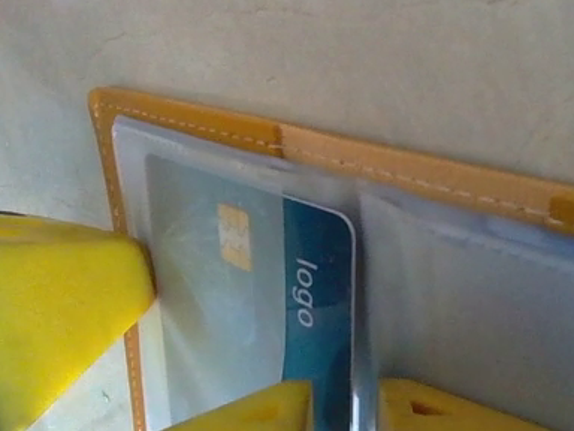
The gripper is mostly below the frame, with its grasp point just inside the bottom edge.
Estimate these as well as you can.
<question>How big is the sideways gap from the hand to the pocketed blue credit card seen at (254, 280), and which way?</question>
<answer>1.6 cm to the left</answer>
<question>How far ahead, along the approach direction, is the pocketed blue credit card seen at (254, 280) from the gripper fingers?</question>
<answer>1.9 cm</answer>
